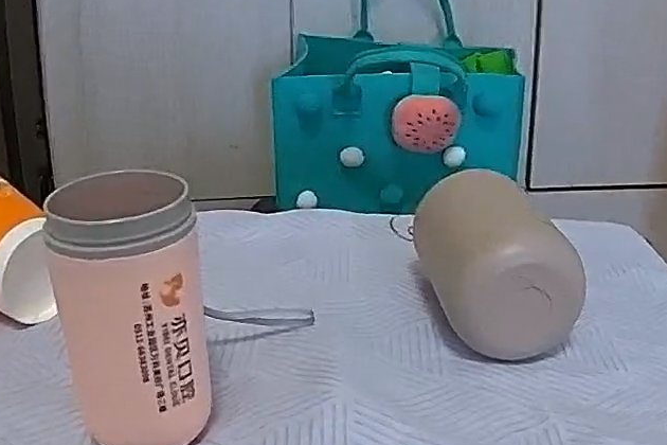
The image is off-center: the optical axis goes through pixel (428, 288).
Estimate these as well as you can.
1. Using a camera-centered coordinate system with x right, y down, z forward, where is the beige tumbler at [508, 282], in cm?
[5.2, -0.4, 39.2]
